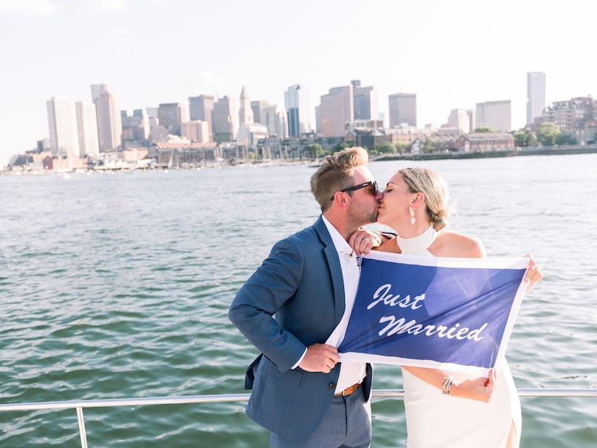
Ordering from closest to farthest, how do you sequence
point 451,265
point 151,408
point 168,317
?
point 451,265, point 151,408, point 168,317

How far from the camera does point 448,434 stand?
8.27ft

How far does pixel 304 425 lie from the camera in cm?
230

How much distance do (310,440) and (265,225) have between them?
24.8m

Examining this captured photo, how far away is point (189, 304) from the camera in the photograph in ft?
39.4

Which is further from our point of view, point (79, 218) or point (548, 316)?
point (79, 218)

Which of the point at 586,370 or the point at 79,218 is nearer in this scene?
the point at 586,370

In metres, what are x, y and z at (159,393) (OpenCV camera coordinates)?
(-1.87, 2.27, 7.50)

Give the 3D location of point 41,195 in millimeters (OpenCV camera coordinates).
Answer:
(-30271, -3381, 65876)

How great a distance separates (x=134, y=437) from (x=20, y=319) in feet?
21.8

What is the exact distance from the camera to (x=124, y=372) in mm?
8250

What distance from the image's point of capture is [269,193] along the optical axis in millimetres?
51844

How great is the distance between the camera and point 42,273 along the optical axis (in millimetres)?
16844

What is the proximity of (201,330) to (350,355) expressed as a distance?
317 inches

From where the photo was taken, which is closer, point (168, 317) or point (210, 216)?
point (168, 317)

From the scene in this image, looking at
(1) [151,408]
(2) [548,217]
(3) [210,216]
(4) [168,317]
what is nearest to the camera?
(1) [151,408]

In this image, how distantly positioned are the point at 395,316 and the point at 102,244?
867 inches

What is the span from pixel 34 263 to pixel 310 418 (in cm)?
1871

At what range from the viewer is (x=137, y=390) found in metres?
7.65

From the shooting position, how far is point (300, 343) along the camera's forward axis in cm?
222

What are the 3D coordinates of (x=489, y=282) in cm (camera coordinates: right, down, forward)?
(81, 25, 237)

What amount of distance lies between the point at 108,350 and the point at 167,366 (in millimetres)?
1446

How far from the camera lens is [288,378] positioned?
2.35 metres
